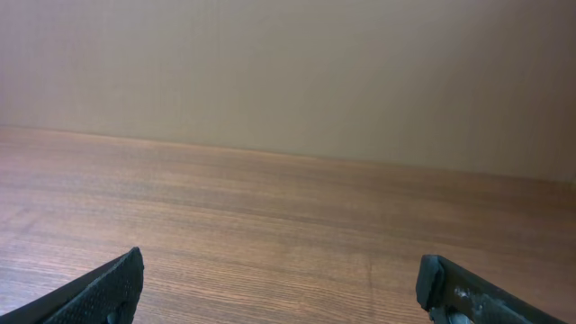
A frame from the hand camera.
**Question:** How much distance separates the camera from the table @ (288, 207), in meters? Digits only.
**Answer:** 0.454

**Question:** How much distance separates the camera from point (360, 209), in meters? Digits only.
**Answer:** 0.462

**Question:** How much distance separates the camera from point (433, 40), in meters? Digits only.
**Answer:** 0.520

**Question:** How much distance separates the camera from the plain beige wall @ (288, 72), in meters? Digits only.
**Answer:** 0.575

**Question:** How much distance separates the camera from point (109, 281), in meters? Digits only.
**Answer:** 0.077

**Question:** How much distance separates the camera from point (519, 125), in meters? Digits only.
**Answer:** 0.561

